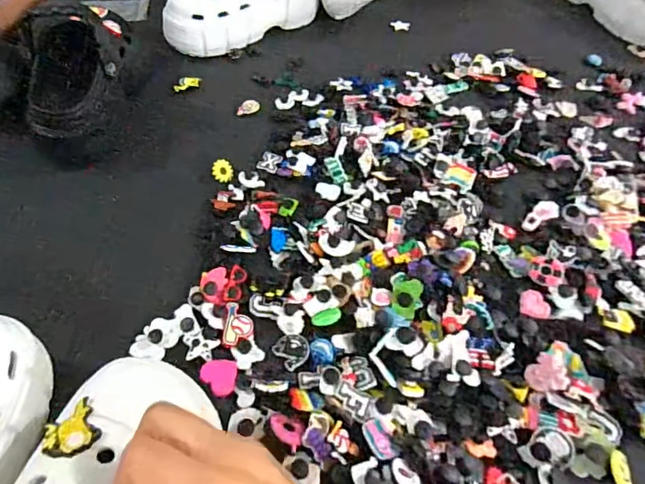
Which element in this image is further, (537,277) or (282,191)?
(282,191)

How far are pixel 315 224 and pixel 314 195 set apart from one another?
0.156ft

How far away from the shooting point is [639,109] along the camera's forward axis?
24.53 inches

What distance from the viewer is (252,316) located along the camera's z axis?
40.5 centimetres

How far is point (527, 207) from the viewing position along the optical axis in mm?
504

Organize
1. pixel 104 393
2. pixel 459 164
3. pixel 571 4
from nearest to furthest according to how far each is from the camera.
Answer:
pixel 104 393 → pixel 459 164 → pixel 571 4

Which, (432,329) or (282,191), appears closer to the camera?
(432,329)

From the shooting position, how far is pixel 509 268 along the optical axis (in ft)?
1.500

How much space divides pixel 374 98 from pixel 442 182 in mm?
154

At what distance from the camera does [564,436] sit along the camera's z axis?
1.187ft

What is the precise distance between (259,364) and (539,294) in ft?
0.758

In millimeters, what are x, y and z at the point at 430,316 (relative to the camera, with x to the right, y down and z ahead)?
(82, 55, 413)

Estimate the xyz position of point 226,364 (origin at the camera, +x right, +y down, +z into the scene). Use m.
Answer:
(-0.073, 0.089, 0.380)

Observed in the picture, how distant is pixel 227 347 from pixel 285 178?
0.192 metres

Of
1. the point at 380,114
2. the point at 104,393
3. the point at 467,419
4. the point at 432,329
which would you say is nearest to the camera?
the point at 104,393

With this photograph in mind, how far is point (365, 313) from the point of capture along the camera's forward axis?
0.412 meters

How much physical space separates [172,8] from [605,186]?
0.532 meters

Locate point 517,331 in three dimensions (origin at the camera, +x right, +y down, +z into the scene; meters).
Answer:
(0.146, 0.064, 0.415)

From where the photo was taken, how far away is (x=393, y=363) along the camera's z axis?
0.383 metres

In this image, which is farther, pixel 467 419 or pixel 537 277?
pixel 537 277

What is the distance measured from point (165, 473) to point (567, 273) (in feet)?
1.170

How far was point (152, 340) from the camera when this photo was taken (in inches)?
14.99

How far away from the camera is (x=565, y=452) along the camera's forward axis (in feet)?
1.163
